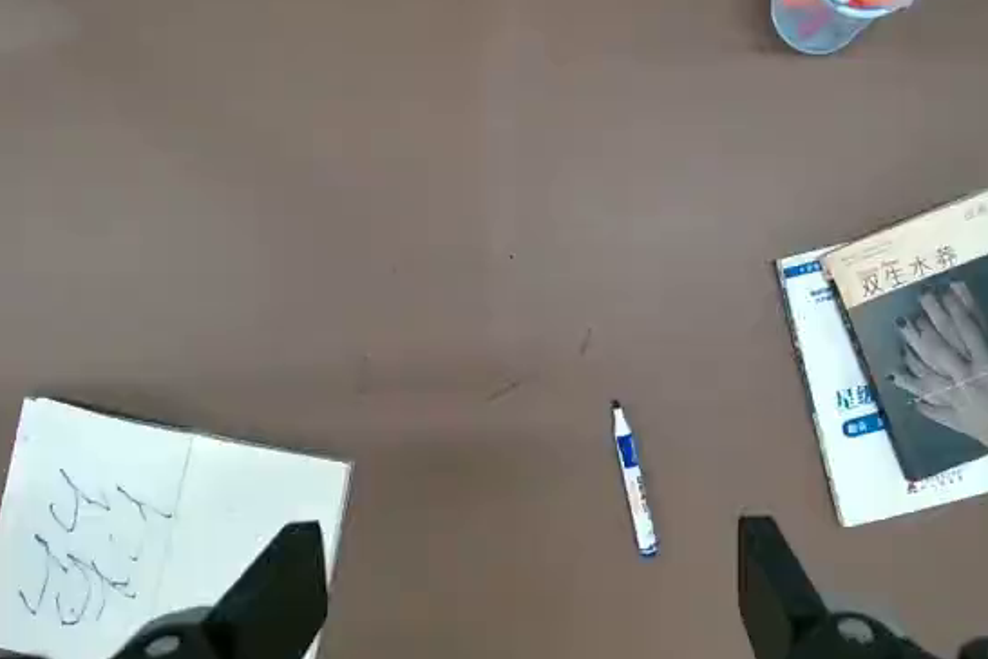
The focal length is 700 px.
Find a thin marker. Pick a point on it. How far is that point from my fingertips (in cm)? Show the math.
Where the fingertips would meet: pixel (537, 522), depth ≈ 15.6 cm
Thin marker: pixel (632, 482), depth ≈ 60.0 cm
Forward = object depth - fingertip depth = 60.0 - 15.6 = 44.4 cm
Right of the fingertips ≈ 5.7 cm
Down from the fingertips ≈ 12.2 cm
Straight-line distance = √(forward² + right² + down²) = √(44.4² + 5.7² + 12.2²) = 46.4 cm
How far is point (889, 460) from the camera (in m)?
0.600
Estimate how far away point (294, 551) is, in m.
0.126
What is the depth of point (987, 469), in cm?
60.0
